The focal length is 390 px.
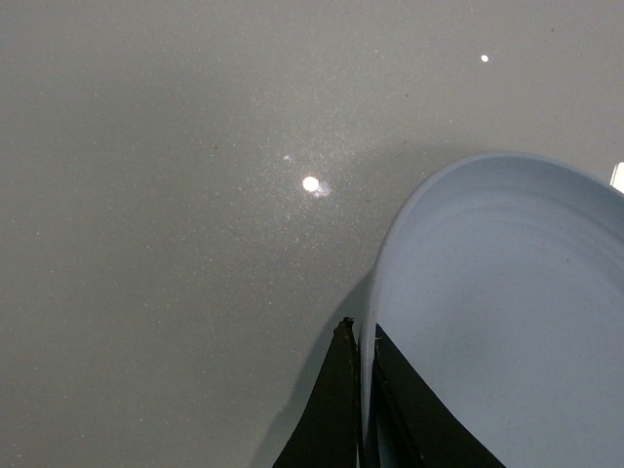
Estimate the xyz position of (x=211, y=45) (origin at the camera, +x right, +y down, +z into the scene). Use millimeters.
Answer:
(-47, -89, 178)

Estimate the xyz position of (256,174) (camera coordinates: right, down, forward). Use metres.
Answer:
(-0.023, -0.027, 0.161)

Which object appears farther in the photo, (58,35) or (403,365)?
(58,35)

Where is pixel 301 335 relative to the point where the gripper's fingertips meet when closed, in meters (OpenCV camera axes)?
(-0.013, 0.014, 0.040)

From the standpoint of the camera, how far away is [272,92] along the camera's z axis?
0.176 metres

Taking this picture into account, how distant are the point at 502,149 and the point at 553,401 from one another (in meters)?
0.115

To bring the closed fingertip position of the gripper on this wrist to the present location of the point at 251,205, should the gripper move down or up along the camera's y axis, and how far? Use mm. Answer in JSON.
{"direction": "up", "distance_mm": 35}

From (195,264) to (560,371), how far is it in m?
0.138

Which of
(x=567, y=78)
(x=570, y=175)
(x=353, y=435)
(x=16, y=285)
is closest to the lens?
(x=353, y=435)

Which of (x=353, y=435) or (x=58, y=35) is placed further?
(x=58, y=35)

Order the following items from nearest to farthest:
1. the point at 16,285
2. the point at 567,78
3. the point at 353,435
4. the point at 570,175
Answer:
the point at 353,435 → the point at 16,285 → the point at 570,175 → the point at 567,78

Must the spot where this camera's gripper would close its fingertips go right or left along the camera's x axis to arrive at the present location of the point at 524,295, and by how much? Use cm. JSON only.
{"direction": "right", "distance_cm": 7.3}

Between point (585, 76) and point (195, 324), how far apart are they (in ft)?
0.807

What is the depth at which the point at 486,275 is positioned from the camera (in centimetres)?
14.6

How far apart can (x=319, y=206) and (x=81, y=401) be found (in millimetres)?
108

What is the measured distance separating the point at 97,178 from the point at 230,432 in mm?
105

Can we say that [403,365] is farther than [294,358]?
No

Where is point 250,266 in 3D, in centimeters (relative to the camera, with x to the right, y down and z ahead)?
(-2.3, 1.0, 14.8)

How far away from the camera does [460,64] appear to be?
0.668 feet

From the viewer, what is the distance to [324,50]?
0.621 ft

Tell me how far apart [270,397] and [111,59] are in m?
0.154

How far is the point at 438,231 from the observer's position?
14.3cm

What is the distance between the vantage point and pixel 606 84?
221mm

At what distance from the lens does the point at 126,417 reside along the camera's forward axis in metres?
0.125

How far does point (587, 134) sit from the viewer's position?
20.5cm

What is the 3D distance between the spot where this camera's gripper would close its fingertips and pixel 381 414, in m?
0.028

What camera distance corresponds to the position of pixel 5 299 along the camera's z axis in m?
0.130
